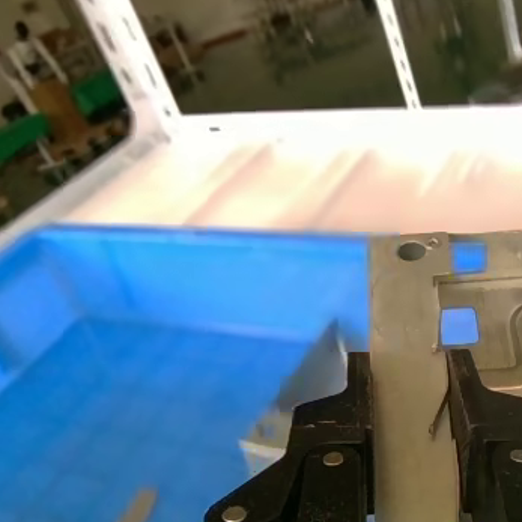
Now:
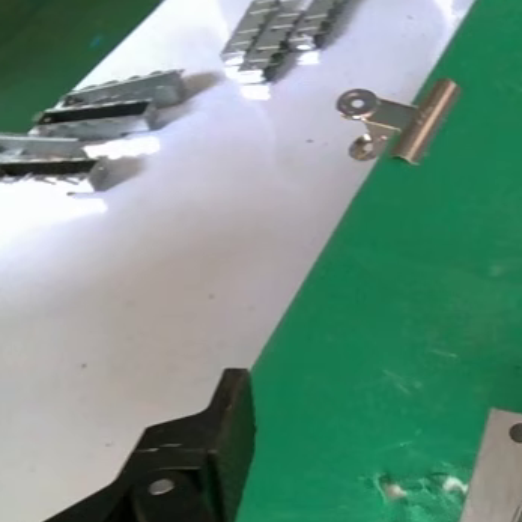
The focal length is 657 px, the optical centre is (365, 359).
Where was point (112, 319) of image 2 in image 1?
out of view
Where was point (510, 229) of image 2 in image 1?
out of view
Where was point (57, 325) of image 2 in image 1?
out of view
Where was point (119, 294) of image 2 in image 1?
out of view
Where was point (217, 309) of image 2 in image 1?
out of view
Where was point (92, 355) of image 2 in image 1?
out of view
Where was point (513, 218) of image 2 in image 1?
out of view
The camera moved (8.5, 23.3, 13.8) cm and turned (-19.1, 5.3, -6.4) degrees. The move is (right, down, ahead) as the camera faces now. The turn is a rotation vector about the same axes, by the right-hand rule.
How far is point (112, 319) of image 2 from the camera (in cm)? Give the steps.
Match in image 1: out of view, so can't triangulate
Depth by eye ≈ 53.2 cm
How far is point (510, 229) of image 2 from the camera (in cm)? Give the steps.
Match in image 1: out of view, so can't triangulate
Depth by eye ≈ 31.7 cm
